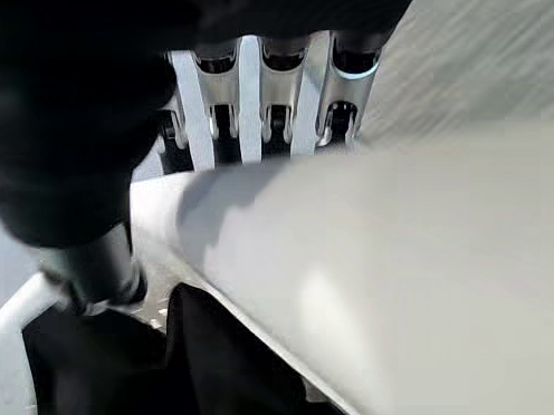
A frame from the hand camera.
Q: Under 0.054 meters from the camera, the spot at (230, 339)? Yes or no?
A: No.
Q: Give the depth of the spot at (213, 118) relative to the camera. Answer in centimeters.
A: 15.1
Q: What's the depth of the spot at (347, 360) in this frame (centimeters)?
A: 6.2
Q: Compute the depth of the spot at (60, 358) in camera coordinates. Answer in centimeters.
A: 8.9
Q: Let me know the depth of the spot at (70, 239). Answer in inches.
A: 2.5
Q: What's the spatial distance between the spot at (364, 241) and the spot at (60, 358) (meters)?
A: 0.085
